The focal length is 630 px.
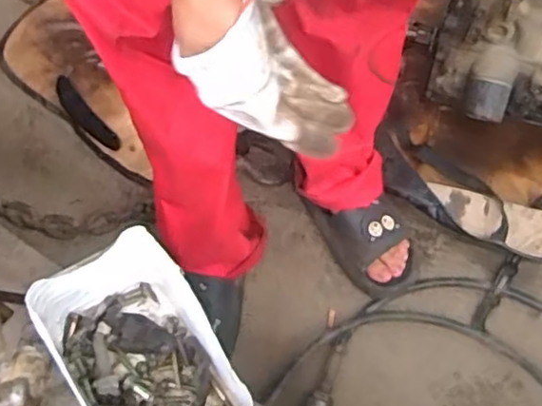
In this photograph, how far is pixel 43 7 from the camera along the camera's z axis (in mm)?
1260

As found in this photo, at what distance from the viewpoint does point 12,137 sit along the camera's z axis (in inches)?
43.25

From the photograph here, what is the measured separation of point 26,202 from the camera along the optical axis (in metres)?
1.00

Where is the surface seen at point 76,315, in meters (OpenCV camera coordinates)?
(-0.191, 0.110, 0.621)

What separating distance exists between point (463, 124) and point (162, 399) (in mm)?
768

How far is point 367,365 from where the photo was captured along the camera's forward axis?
88.1cm

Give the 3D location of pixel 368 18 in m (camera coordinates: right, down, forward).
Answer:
(0.111, -0.210, 0.708)

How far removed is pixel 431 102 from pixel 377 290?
403 mm

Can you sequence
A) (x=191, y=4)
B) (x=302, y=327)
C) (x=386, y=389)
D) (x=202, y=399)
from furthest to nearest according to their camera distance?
1. (x=302, y=327)
2. (x=386, y=389)
3. (x=202, y=399)
4. (x=191, y=4)

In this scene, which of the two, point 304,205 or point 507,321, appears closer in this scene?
point 507,321

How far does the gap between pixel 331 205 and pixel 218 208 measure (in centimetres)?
22.6

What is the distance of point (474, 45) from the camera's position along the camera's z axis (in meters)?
1.02

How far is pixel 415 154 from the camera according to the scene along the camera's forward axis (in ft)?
3.51

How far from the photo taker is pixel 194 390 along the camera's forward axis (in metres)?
0.60

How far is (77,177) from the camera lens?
1.05m

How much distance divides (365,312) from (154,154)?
38.6 centimetres

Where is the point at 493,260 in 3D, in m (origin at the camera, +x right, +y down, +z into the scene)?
(0.337, 0.086, 0.946)

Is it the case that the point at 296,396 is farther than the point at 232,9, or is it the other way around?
the point at 296,396

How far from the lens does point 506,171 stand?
102.1 centimetres

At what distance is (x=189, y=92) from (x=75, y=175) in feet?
1.55

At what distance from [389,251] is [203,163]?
13.59 inches

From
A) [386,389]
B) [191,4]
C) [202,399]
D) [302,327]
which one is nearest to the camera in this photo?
[191,4]

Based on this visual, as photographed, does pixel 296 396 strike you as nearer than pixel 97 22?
No
